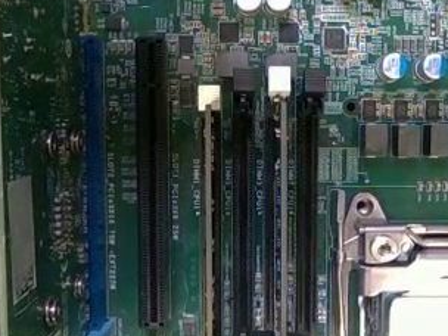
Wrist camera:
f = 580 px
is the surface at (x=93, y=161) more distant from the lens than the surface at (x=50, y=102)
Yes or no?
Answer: yes
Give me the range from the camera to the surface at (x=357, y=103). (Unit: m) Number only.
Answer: 0.185
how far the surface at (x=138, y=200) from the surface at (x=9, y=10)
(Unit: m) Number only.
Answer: 0.081
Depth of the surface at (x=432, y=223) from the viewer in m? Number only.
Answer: 0.187
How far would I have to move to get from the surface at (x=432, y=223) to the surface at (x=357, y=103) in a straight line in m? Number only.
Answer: 0.046
